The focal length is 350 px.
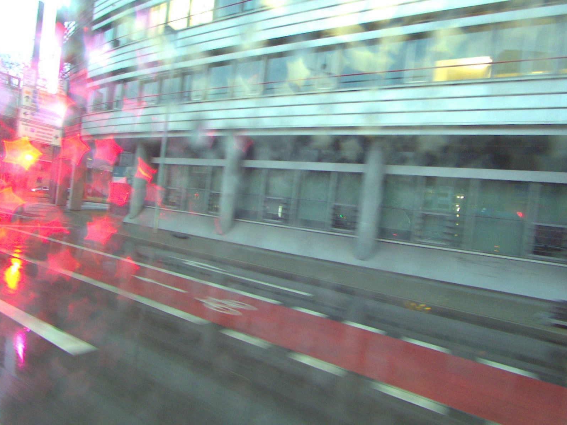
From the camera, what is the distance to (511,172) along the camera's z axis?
10592 millimetres

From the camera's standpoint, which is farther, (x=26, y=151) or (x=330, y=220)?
(x=26, y=151)

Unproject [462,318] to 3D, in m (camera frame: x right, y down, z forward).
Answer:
(3.89, 2.24, 7.73)

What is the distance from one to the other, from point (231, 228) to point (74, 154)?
42.2ft

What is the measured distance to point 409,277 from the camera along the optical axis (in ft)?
35.8

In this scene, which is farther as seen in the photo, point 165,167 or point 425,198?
point 165,167

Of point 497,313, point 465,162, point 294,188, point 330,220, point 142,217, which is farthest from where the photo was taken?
point 142,217

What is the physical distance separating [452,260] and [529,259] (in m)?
1.97

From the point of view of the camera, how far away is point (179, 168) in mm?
17474

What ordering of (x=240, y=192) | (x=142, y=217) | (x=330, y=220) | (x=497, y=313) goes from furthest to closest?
(x=142, y=217)
(x=240, y=192)
(x=330, y=220)
(x=497, y=313)

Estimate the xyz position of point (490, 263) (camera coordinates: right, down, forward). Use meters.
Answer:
(6.03, 1.44, 10.46)

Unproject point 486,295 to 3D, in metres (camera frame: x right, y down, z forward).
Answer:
(5.63, 2.25, 9.95)

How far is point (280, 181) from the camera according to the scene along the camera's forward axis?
47.6 feet

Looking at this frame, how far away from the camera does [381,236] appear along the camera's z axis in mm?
12294

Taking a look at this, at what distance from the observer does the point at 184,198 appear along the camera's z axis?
54.8ft

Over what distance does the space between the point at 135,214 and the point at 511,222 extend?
15.9 m

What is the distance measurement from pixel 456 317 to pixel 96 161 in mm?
21315

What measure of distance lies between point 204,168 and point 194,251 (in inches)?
239

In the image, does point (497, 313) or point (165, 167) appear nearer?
point (497, 313)

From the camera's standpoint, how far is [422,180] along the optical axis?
38.3 feet

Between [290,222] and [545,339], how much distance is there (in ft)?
28.6

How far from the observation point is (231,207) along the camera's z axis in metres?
14.6

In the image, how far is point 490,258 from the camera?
10.6m
